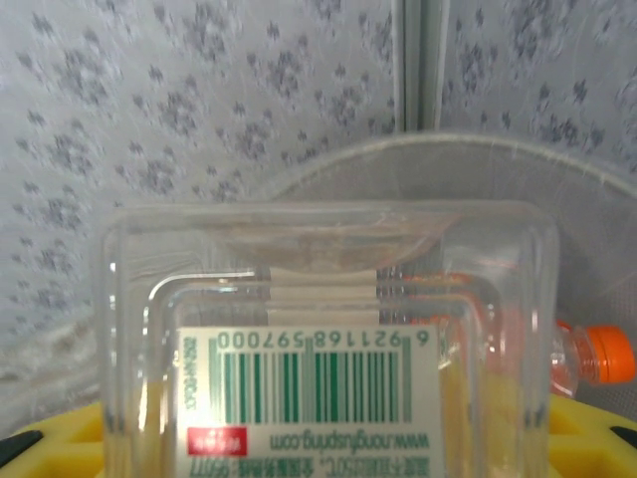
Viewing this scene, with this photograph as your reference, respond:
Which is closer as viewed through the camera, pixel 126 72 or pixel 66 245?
pixel 126 72

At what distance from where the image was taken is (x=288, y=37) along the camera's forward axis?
14.51 inches

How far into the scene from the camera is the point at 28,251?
0.46 metres

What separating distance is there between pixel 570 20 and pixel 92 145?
1.360 feet

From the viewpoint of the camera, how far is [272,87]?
0.40 meters

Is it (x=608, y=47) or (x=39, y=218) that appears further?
(x=39, y=218)

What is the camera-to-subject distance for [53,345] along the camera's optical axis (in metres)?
0.54

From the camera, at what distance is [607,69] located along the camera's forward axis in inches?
8.76

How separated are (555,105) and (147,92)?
0.35 metres

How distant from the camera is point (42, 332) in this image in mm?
554

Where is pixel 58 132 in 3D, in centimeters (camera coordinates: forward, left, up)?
(36.7, 25.0, 10.2)

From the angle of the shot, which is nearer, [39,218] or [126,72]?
[126,72]

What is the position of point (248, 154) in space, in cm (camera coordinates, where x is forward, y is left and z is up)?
(45.9, 8.4, 10.0)

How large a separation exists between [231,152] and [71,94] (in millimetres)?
162

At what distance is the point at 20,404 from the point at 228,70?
49.7 centimetres

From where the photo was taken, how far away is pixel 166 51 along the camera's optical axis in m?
0.34

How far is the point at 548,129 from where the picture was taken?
0.29 meters

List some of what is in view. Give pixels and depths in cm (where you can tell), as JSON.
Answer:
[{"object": "square bottle", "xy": [318, 329]}, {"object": "orange-capped bottle", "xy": [597, 358], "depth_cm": 19.5}]
